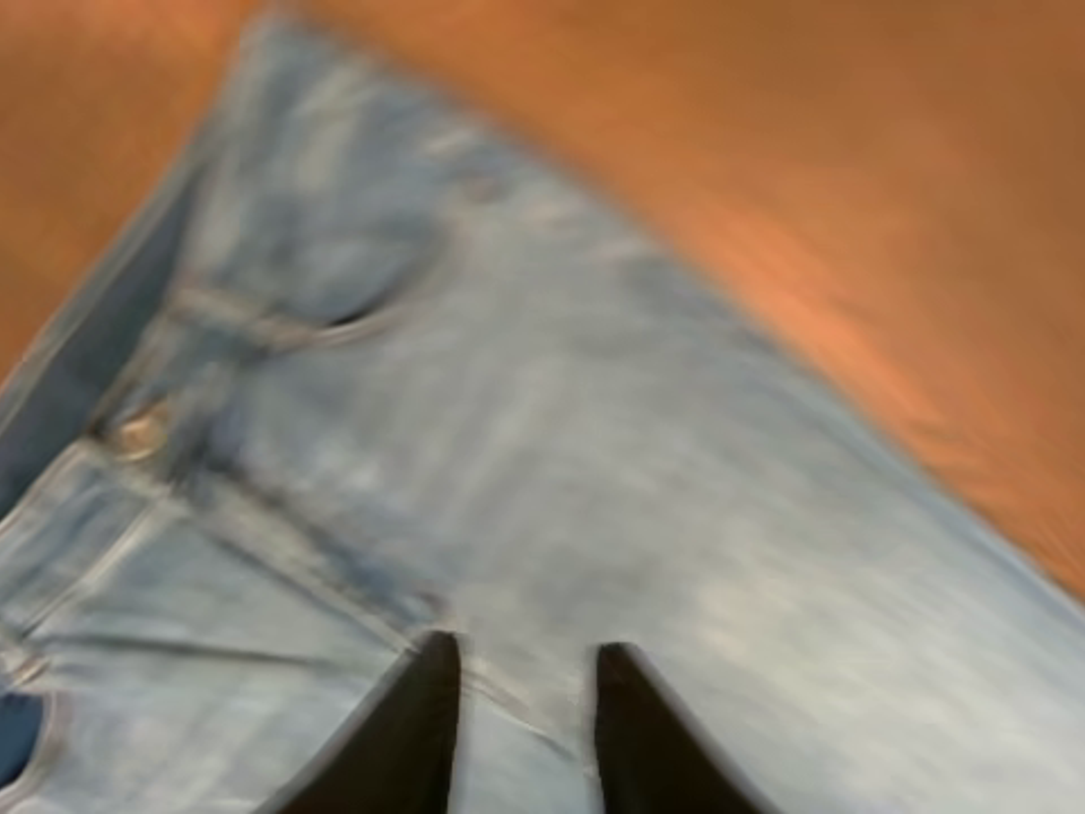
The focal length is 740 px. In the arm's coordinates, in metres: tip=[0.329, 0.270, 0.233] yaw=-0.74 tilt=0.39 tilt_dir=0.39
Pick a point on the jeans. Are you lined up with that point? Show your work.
Jeans: pixel (389, 410)
Where the gripper would land: (435, 427)
Gap right in the image ≈ -0.021 m
Gap up in the image ≈ 0.008 m
Image right, in the arm's axes = (cos(yaw), sin(yaw)) = (cos(-0.74), sin(-0.74)) = (0.738, -0.674)
Image up, in the arm's axes = (-sin(yaw), cos(yaw)) = (0.674, 0.738)
Move = gap right × image right + gap up × image up = -0.021 × (0.738, -0.674) + 0.008 × (0.674, 0.738) = (-0.010, 0.020) m
New position = tip + move = (0.329, 0.270) + (-0.010, 0.020) = (0.319, 0.290) m
Distance to move = √((-0.010)² + 0.020²) = 0.022 m
Lined up (within 0.02 m)? 0.022 ≥ 0.02, so no
